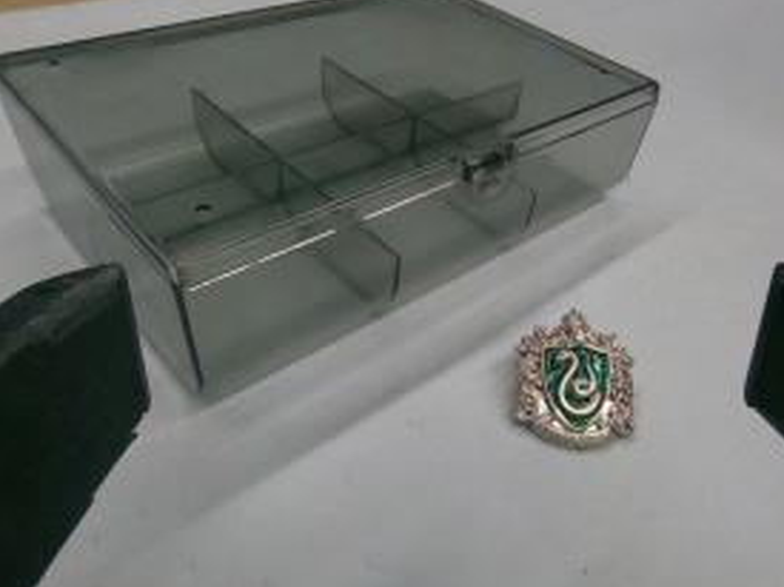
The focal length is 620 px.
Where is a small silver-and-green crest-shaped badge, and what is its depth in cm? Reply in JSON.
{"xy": [574, 363], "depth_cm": 17.4}
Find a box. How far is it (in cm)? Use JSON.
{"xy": [363, 146], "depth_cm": 25.9}
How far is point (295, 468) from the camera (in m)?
0.153
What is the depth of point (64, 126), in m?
0.203
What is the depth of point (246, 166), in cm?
22.3
